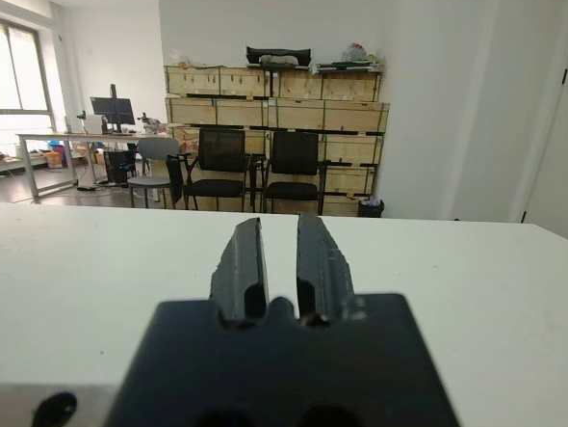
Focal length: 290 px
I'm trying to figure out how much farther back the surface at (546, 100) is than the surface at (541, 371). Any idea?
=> 135.8 cm.
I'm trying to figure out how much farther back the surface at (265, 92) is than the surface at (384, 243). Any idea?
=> 246.8 cm.
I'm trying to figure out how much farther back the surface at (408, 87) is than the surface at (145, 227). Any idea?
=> 193.4 cm.
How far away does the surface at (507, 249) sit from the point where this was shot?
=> 52.3 cm.
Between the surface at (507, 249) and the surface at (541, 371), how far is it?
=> 35.8 cm.
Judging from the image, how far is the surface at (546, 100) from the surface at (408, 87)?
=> 109.1 cm.
